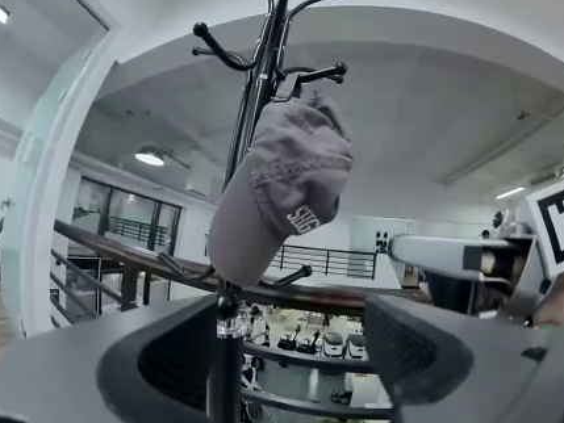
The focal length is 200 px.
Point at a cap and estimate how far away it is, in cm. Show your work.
Pixel: (279, 189)
Edge pixels: (236, 170), (334, 218)
Span in the image = √((334 − 236)² + (218 − 170)²) = 109 px
Physical span ≈ 11.3 cm
Depth = focal length × physical span / span in the image = 200 × 11.3 / 109 = 20.7 cm
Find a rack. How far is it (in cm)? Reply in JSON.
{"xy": [264, 66], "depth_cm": 28.2}
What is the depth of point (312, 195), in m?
0.194
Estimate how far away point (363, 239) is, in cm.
599.0
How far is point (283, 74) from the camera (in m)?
0.290
